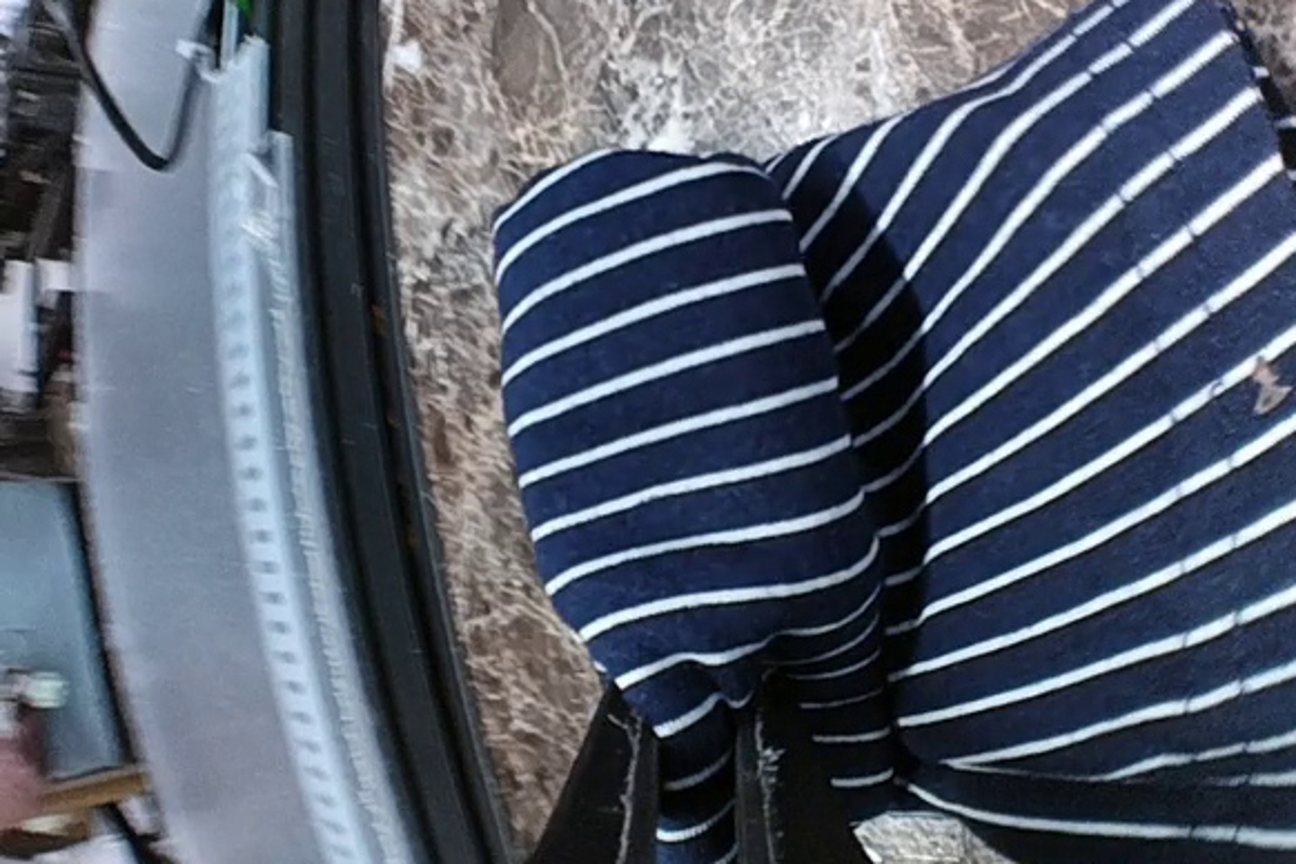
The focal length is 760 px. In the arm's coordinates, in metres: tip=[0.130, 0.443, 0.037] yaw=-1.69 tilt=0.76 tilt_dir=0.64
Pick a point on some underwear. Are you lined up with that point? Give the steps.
Underwear: pixel (1005, 433)
Going straight down, the gripper lands at: (783, 675)
Error right in the image ≈ 0.037 m
Error up in the image ≈ 0.041 m
Image right, in the arm's axes = (cos(yaw), sin(yaw)) = (cos(-1.69), sin(-1.69)) = (-0.119, -0.993)
Image up, in the arm's axes = (-sin(yaw), cos(yaw)) = (0.993, -0.119)
Move = error right · image right + error up · image up = 0.037 · (-0.119, -0.993) + 0.041 · (0.993, -0.119) = (0.036, -0.042) m
Goal = tip + move = (0.130, 0.443) + (0.036, -0.042) = (0.166, 0.401) m
Length of the move = √(0.036² + (-0.042)²) = 0.055 m
Lined up (within 0.02 m)? 0.055 ≥ 0.02, so no
